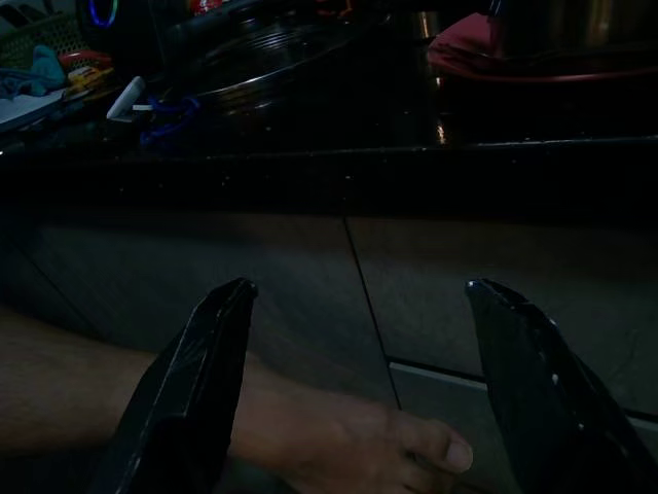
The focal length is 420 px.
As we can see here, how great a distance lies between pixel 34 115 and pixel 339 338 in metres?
0.630

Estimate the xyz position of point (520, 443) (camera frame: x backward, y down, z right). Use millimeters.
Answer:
(-80, 39, 36)

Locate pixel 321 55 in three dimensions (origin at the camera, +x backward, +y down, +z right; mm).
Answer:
(-428, -192, -12)

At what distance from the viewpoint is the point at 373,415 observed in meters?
0.289

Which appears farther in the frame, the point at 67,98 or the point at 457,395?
the point at 67,98

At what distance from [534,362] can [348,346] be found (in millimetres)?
366

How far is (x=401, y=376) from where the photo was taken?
0.424 m

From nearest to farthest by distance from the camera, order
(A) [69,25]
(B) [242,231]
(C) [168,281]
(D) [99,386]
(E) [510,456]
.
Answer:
(E) [510,456]
(D) [99,386]
(B) [242,231]
(C) [168,281]
(A) [69,25]

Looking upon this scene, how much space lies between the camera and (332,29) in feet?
1.665

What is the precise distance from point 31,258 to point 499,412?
733 millimetres

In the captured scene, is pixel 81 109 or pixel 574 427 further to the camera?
pixel 81 109

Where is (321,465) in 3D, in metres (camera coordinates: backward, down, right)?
(-0.279, 0.150, -0.008)

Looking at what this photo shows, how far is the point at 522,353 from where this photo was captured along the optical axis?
0.081 meters

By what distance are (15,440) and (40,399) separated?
26 millimetres

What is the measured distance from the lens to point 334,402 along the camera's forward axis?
0.295m

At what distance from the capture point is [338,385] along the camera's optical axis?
495 mm

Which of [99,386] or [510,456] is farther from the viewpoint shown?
[99,386]

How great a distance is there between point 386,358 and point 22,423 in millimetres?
295

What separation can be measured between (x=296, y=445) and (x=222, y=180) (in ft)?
0.646

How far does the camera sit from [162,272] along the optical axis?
20.11 inches

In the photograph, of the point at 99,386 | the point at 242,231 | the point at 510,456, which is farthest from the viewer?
the point at 242,231

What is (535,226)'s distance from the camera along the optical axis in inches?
9.79

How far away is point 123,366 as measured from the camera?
272 millimetres
